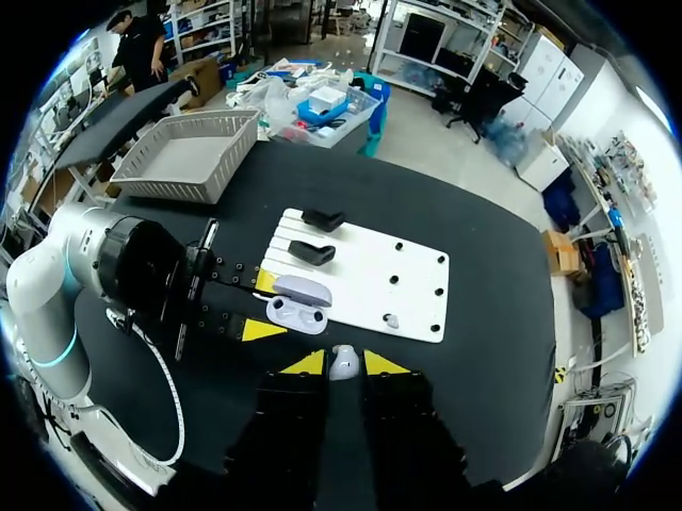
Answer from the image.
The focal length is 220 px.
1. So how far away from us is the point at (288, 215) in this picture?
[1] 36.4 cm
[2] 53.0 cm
1
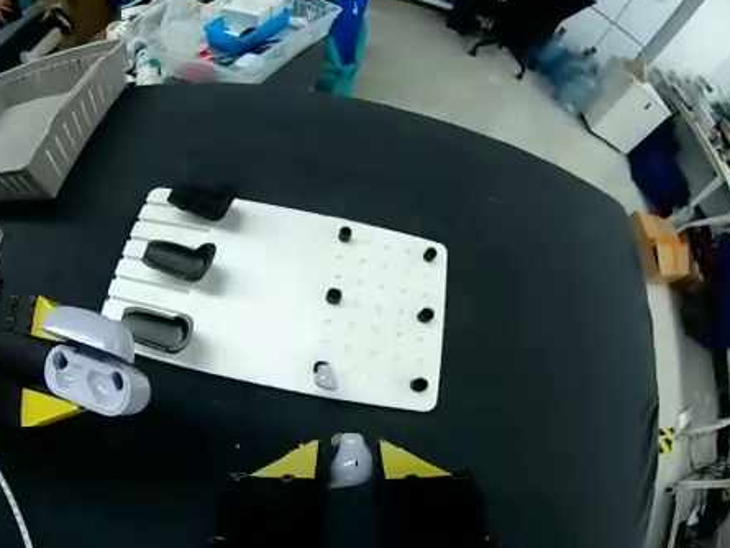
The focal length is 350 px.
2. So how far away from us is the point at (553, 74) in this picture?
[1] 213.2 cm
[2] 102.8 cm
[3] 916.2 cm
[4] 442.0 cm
1
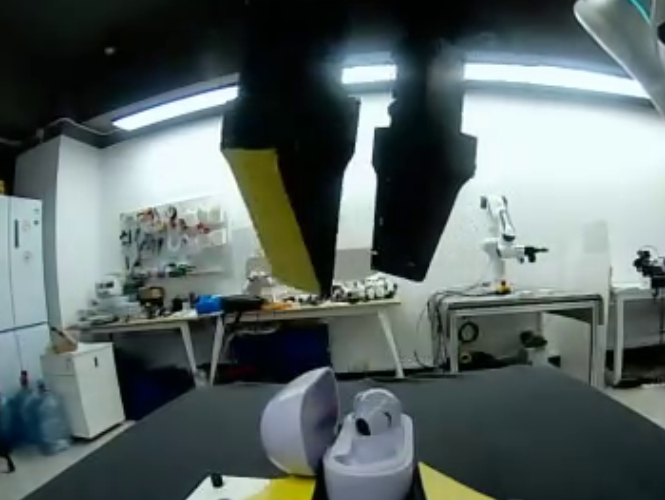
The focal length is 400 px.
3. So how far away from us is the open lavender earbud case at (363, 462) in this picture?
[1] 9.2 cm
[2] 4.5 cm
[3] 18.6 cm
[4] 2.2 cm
1
